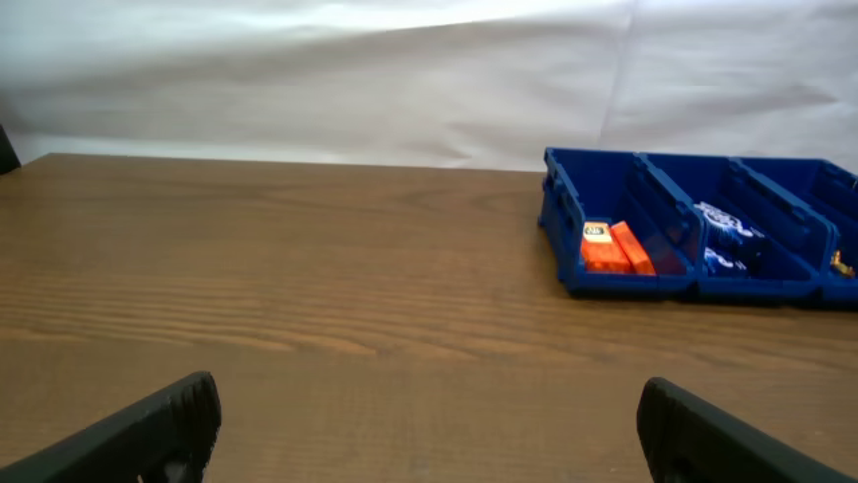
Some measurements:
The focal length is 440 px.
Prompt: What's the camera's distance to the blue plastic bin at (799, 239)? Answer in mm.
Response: Roughly 353 millimeters.

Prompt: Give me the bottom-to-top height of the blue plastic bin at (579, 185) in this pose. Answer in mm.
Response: Roughly 85 millimeters.

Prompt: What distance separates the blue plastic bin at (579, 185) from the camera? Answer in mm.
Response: Roughly 470 millimeters.

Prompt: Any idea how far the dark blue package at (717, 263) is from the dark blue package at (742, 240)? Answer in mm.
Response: Roughly 31 millimeters.

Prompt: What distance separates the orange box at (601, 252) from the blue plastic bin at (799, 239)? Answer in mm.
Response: Roughly 155 millimeters.

